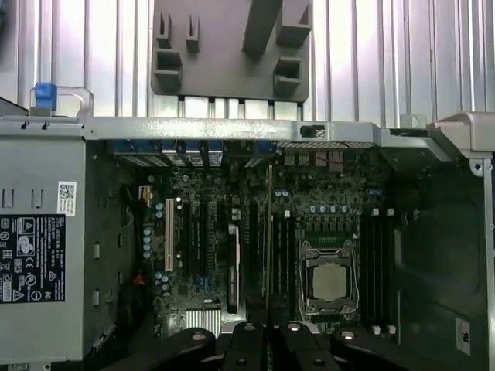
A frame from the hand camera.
Q1. is the processor seen at (329, 278) over 80 millimeters wide
A1. no

Q2. the depth at the processor seen at (329, 278)? (Unit: mm)
A2. 385

